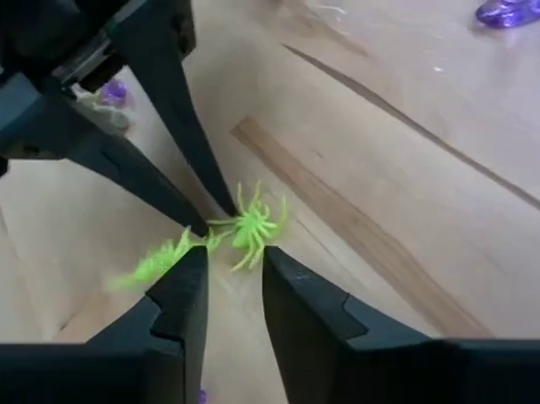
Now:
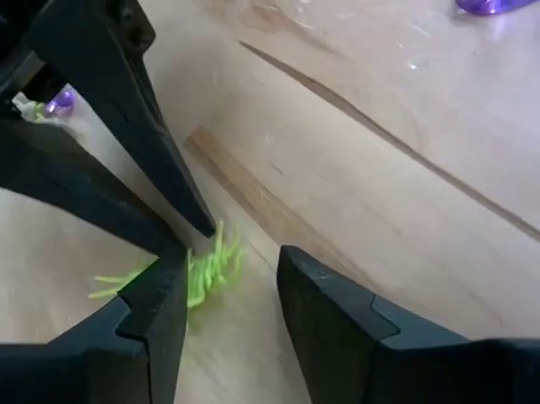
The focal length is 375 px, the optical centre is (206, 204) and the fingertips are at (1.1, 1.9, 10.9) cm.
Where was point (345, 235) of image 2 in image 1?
[377, 208]
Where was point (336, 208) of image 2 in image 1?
[369, 186]
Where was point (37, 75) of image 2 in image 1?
[96, 68]
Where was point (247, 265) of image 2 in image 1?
[290, 233]
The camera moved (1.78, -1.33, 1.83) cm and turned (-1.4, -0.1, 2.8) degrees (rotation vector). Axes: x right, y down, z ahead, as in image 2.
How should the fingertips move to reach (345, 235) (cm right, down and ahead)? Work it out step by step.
Match in image 1: (377, 208)
Lens distortion: small
Corrected for the turn = (377, 208) rotated by (1.4, 0.1, -2.8) degrees = (378, 190)
Parallax in y = 190 - 235 = -45 px
Pixels from centre = 190 - 204 = -14 px
Depth = (focal length × move down - pixels from centre × move ahead) / parallax = (375 × (-1.33) - (-14) × 1.83) / (-45) = (-498.75 - (-25.62)) / (-45) = -473.13 / (-45) = 10.5 cm
Right of the camera = (x - centre x) × depth / focal length = (345 - 206) × 10.5 / 375 = 3.9 cm
Down from the camera = (y - centre y) × depth / focal length = (235 - 204) × 10.5 / 375 = 0.9 cm
Offset = (right, down, depth) - fingertips = (3.9, 0.9, 10.5) - (1.1, 1.9, 10.9) = (2.8, -1.0, -0.4) cm
Is that point where the fingertips would close? maybe
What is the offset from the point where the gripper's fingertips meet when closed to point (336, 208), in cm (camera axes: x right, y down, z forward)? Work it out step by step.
Match in image 1: (369, 186)
Lens distortion: small
Corrected for the turn = (369, 186) rotated by (1.4, 0.1, -2.8) degrees = (369, 169)
Parallax in y = 169 - 208 = -39 px
Pixels from centre = 169 - 204 = -35 px
Depth = (focal length × move down - pixels from centre × move ahead) / parallax = (375 × (-1.33) - (-35) × 1.83) / (-39) = (-498.75 - (-64.05)) / (-39) = -434.7 / (-39) = 11.1 cm
Right of the camera = (x - centre x) × depth / focal length = (336 - 206) × 11.1 / 375 = 3.8 cm
Down from the camera = (y - centre y) × depth / focal length = (208 - 204) × 11.1 / 375 = 0.1 cm
Offset = (right, down, depth) - fingertips = (3.8, 0.1, 11.1) - (1.1, 1.9, 10.9) = (2.7, -1.8, 0.2) cm
Is that point where the fingertips would close? maybe
